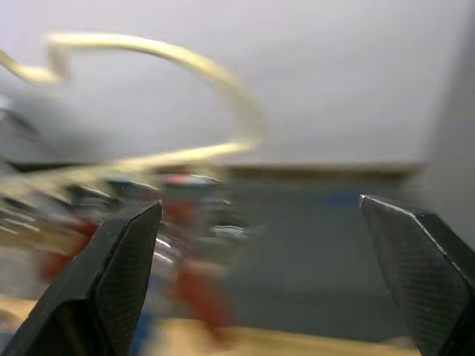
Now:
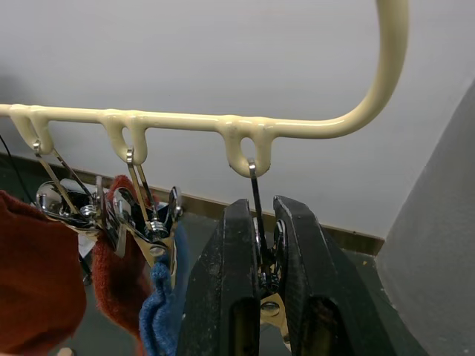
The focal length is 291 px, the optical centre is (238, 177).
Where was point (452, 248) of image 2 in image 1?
out of view
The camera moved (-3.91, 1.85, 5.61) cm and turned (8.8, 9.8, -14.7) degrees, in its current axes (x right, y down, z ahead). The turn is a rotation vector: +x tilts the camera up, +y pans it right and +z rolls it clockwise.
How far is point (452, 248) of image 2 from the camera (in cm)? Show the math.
Match in image 1: out of view, so can't triangulate
Estimated depth ≈ 69.6 cm
